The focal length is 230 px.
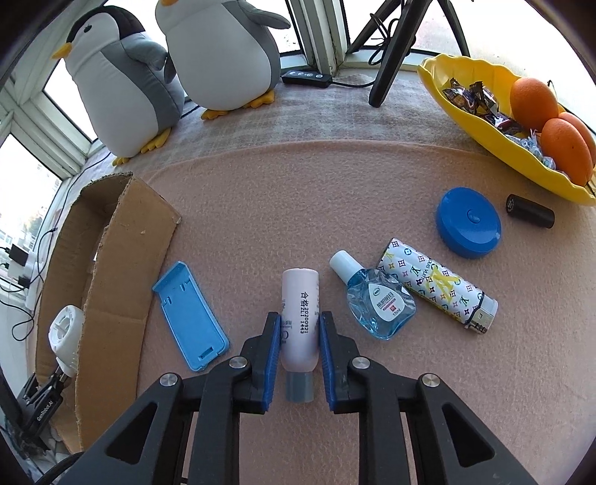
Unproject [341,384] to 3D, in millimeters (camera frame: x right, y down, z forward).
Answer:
(15, 42, 69)

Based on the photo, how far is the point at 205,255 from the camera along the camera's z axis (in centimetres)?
16.5

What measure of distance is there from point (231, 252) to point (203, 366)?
8.3 centimetres

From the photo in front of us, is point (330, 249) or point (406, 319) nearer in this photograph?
point (406, 319)

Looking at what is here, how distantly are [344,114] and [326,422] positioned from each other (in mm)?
255

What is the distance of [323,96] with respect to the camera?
0.704 feet

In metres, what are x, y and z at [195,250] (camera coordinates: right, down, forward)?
(-0.082, -0.007, 0.170)

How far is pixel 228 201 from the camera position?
0.180 metres

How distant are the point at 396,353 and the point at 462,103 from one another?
0.693ft

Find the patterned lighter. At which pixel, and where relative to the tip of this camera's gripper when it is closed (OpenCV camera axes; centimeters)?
(436,285), offset (7.5, -2.2, -1.8)

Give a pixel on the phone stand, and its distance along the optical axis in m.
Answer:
(190, 317), 0.146 m

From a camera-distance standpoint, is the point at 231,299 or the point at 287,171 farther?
the point at 287,171

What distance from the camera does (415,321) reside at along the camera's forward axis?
11.7 cm

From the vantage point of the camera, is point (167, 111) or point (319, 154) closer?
point (319, 154)

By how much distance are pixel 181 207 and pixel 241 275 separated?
0.334 feet

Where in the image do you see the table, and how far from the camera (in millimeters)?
(298, 194), 166 millimeters

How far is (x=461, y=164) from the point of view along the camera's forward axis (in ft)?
0.473

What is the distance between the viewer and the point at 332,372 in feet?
0.242

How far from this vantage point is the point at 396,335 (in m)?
0.117

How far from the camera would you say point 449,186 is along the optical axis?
140mm

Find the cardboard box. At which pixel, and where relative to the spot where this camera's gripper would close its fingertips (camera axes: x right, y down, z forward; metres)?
(112, 261), offset (-0.127, -0.035, -0.011)

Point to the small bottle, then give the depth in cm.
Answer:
(376, 302), 11.1 cm

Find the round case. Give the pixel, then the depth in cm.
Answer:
[469, 222], 11.5 cm
